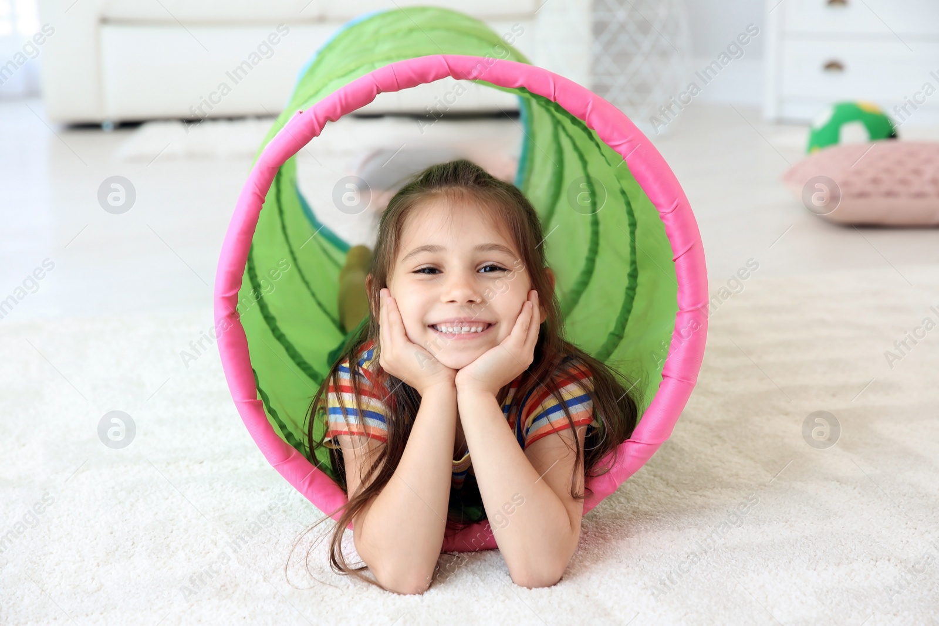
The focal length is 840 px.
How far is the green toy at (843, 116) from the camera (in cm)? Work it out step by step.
Opposite edges: (807, 145), (896, 130)
True span ~ 29.1 cm
Apparent span = sqrt((896 - 807)**2 + (145 - 130)**2) = 90 px
Distance = focal length * true span / apparent span = 840 * 29.1 / 90 = 271.6 cm
